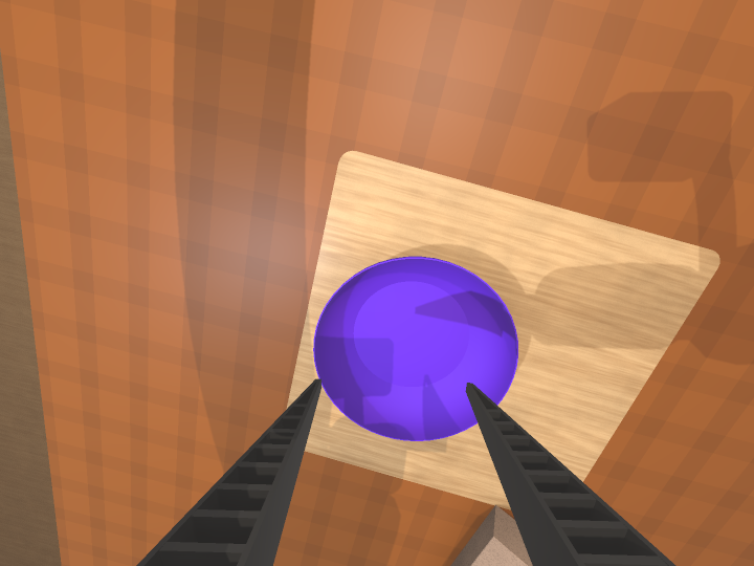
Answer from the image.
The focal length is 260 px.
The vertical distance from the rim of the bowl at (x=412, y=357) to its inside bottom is 4 cm.
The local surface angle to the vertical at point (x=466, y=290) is 50 degrees.
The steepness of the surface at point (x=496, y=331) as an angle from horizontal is 53 degrees.
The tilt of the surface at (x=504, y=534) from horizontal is 90 degrees.
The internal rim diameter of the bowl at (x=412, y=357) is 16 cm.
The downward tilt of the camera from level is 75 degrees.
